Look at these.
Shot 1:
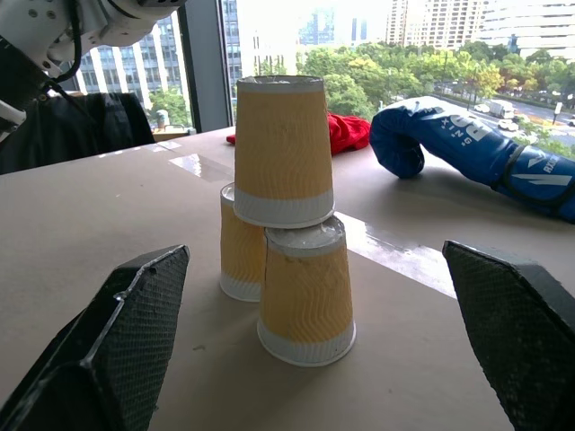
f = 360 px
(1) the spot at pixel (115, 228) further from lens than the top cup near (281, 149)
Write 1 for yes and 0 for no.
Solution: 1
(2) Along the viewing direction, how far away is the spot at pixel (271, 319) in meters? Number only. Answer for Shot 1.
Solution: 0.223
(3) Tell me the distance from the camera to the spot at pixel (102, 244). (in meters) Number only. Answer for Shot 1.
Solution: 0.374
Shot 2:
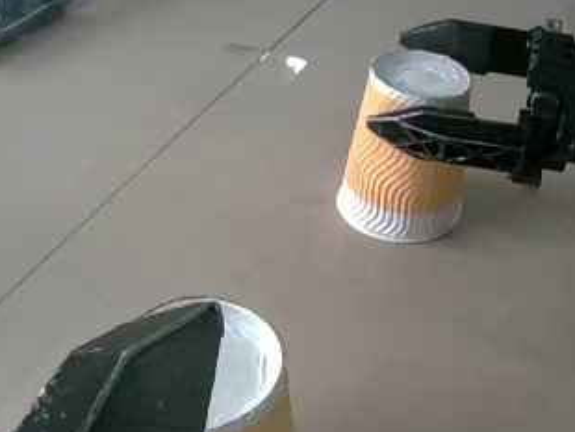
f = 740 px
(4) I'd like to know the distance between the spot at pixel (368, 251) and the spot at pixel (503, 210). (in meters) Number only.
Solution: 0.091
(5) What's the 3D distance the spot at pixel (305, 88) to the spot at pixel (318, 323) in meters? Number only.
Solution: 0.220
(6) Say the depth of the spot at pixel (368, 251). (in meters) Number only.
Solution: 0.384
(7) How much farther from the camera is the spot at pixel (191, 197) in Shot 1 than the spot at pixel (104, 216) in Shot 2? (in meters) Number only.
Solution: 0.077
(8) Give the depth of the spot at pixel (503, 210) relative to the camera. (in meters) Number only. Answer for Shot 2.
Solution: 0.417
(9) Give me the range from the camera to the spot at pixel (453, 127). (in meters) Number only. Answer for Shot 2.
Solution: 0.343
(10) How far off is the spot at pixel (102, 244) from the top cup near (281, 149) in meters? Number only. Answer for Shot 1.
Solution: 0.273
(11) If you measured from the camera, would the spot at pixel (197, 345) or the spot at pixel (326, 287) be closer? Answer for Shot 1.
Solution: spot at pixel (326, 287)
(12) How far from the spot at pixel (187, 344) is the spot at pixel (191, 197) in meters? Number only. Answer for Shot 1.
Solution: 0.270
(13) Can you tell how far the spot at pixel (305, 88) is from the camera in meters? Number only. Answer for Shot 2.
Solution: 0.517
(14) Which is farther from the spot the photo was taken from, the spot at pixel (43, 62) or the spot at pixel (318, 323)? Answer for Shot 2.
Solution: spot at pixel (43, 62)
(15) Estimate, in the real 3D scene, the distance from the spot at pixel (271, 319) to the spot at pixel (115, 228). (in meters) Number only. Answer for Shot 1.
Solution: 0.263
